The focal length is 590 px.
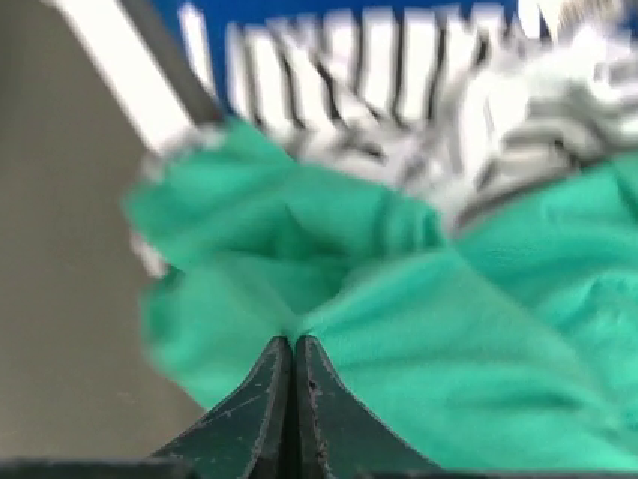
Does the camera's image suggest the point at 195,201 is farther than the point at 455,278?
Yes

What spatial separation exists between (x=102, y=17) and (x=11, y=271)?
0.537 feet

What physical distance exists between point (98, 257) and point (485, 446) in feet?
0.859

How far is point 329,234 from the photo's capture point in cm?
23.8

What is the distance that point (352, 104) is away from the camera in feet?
0.881

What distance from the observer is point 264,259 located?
0.794ft

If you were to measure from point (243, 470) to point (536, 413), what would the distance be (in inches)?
6.27

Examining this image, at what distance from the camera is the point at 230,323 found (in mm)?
227

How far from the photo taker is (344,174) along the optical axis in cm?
24.7

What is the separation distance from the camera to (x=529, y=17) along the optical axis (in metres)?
0.343

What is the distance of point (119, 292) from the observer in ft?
1.191

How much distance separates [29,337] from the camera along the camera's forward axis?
1.174 feet

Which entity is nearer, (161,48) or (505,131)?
(505,131)

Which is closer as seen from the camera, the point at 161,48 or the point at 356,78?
the point at 356,78

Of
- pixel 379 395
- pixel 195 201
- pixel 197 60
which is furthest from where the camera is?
pixel 197 60

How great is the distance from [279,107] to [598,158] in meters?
0.142

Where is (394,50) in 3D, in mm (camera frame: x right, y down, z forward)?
(34, -84, 267)

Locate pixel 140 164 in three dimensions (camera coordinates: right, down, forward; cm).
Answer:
(-11.1, -4.7, 36.7)

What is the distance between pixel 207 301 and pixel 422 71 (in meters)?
0.138

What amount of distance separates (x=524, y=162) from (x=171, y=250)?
0.518 feet

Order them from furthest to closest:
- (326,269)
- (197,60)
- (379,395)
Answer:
(197,60), (326,269), (379,395)

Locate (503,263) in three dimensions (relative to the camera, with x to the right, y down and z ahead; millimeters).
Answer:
(75, 10, 241)

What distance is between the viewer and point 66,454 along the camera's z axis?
14.05 inches
